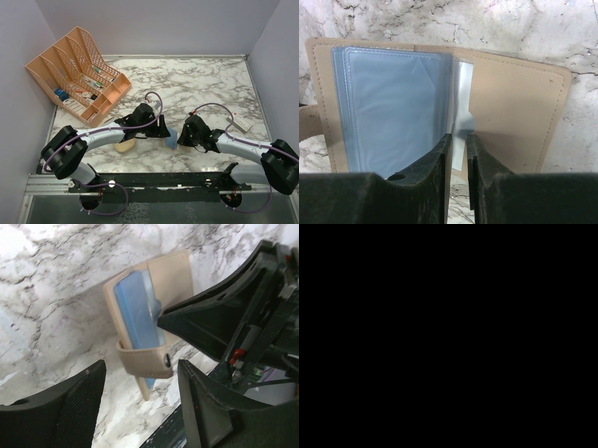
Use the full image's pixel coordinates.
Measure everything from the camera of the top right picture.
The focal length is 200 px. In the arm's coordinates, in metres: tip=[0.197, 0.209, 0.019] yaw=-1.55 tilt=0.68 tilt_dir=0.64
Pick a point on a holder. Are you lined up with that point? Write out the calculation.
Holder: pixel (513, 108)
Going straight down, the gripper lands at: (464, 134)
Gap right in the picture ~ 0.037 m
Gap up in the picture ~ 0.026 m
Picture right, in the arm's axes = (cos(yaw), sin(yaw)) = (cos(-1.55), sin(-1.55)) = (0.021, -1.000)
Picture up, in the arm's axes = (-sin(yaw), cos(yaw)) = (1.000, 0.021)
Move = gap right * picture right + gap up * picture up = 0.037 * (0.021, -1.000) + 0.026 * (1.000, 0.021) = (0.027, -0.036) m
New position = tip + move = (0.197, 0.209) + (0.027, -0.036) = (0.224, 0.173) m
Length of the move = sqrt(0.027**2 + (-0.036)**2) = 0.045 m
Lined up (within 0.02 m)? 0.045 >= 0.02, so no
